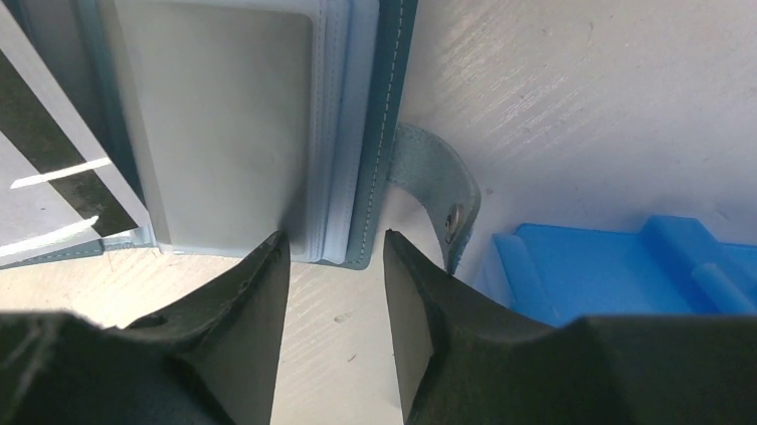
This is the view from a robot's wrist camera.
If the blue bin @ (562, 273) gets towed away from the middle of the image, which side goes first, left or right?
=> Right
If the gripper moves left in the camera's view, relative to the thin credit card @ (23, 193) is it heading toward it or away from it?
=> Toward it
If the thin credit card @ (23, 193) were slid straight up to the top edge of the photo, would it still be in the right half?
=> No
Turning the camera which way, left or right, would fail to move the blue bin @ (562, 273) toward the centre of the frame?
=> Left
